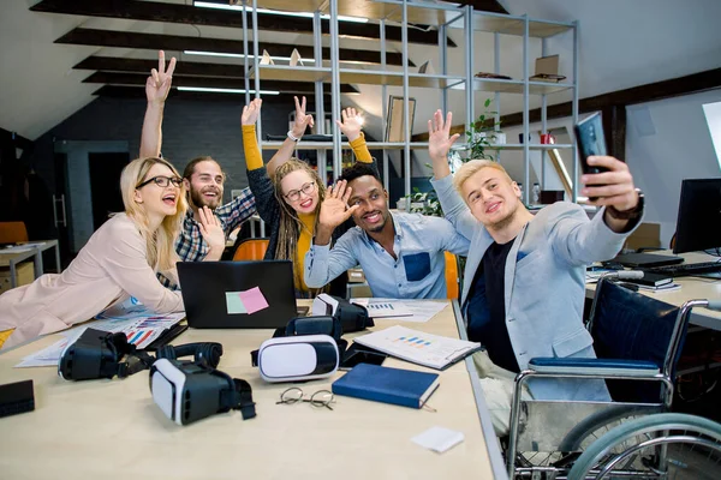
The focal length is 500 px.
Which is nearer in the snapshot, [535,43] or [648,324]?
[648,324]

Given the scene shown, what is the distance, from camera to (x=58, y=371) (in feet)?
4.46

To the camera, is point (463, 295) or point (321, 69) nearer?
point (463, 295)

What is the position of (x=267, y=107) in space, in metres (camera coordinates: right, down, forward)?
(-2.00, -2.85, 10.65)

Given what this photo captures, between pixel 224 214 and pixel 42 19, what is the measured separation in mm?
3991

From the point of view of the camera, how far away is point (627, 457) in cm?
130

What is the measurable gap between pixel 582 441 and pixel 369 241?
120 cm

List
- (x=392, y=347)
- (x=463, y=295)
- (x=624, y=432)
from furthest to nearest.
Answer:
(x=463, y=295) → (x=392, y=347) → (x=624, y=432)

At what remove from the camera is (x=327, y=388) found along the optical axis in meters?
1.24

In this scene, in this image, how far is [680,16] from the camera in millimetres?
3926

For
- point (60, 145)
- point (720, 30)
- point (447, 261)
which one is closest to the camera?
point (447, 261)

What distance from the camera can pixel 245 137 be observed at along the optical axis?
2.80m

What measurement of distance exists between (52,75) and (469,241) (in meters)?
6.73

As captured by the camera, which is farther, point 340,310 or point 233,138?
point 233,138

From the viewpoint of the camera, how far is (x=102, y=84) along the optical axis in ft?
29.7

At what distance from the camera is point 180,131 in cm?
1008

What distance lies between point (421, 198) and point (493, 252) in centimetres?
235

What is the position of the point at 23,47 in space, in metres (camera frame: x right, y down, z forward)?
(-3.58, -2.05, 5.27)

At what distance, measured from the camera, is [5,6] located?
447 cm

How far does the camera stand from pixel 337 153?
3.88 meters

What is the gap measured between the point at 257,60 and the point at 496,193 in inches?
102

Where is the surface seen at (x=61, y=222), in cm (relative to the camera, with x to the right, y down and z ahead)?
(-577, -34, 958)

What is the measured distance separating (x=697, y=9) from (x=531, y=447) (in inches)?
156
